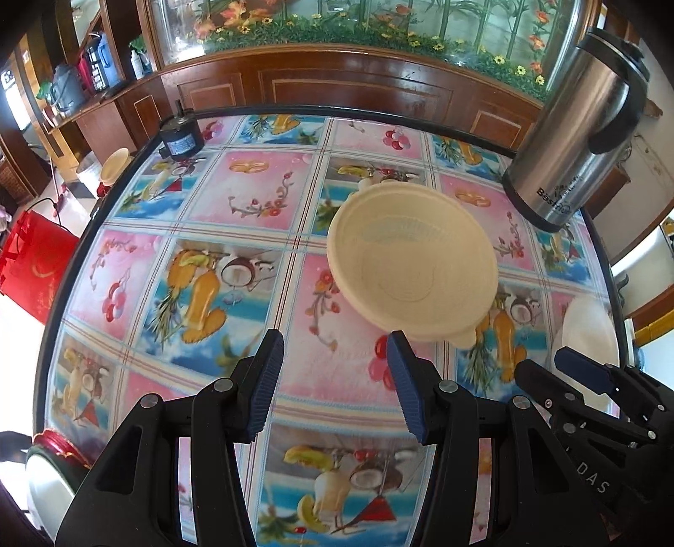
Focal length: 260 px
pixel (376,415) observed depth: 0.175 m
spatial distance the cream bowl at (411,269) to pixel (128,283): 0.294 m
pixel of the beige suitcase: Not in view
